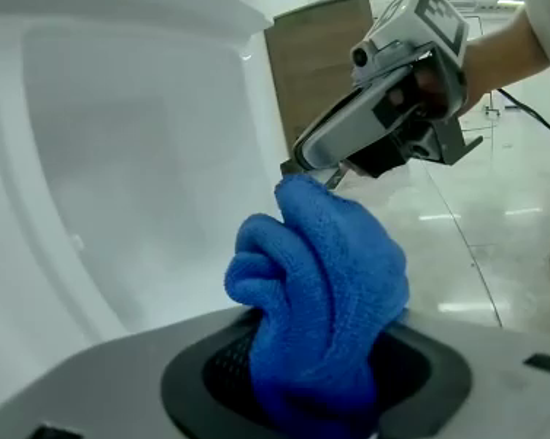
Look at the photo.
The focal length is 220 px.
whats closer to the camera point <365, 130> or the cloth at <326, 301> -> the cloth at <326, 301>
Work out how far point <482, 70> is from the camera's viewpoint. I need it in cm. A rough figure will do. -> approx. 13 centimetres
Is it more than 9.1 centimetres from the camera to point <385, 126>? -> yes
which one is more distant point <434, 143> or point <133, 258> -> point <133, 258>
